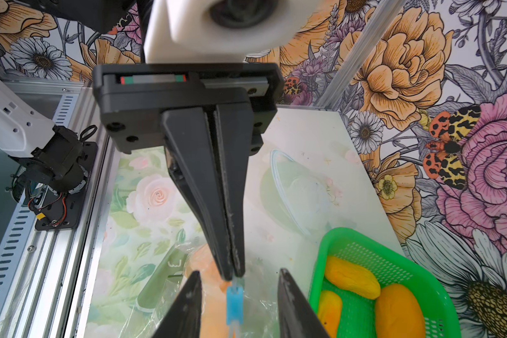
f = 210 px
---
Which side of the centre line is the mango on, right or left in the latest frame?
right
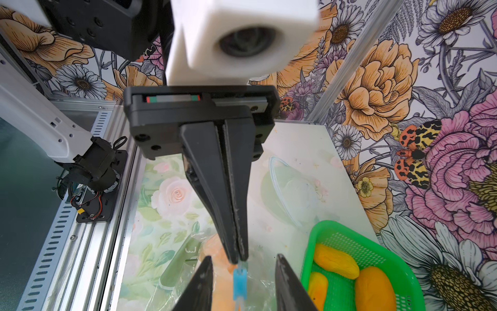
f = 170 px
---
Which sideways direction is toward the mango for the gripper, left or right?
right
